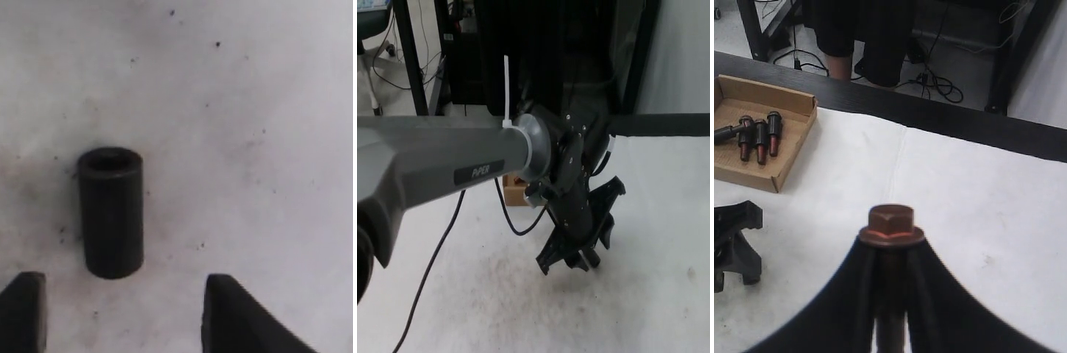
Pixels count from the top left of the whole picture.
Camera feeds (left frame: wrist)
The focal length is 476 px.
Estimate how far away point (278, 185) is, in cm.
17.8
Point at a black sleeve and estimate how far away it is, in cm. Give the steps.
Location: (110, 213)
Opposite edges: (109, 147), (110, 279)
Apparent size = sqrt((110 - 109)**2 + (279 - 147)**2) = 132 px
Physical size ~ 4.0 cm
Depth = focal length * physical size / apparent size = 476 * 4.0 / 132 = 14.4 cm
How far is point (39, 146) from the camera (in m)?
0.129
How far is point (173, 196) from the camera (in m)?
0.158
